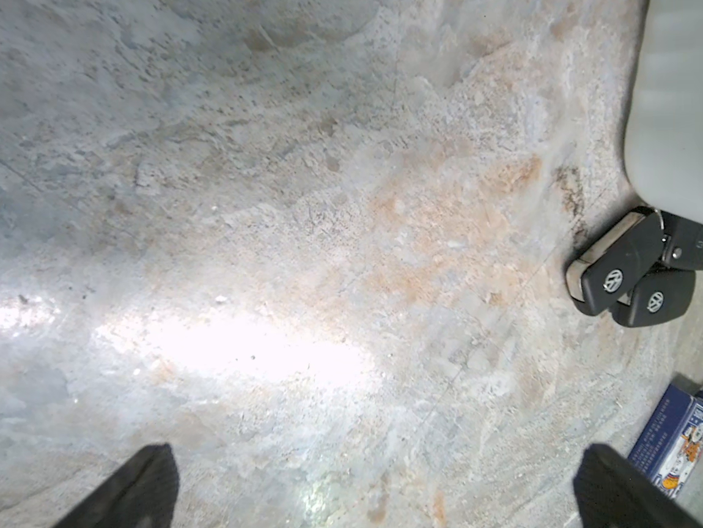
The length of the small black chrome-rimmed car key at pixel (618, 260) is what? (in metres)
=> 0.065 m
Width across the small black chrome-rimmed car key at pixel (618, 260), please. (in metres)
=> 0.032 m
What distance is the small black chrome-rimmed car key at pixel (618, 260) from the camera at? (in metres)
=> 0.218 m
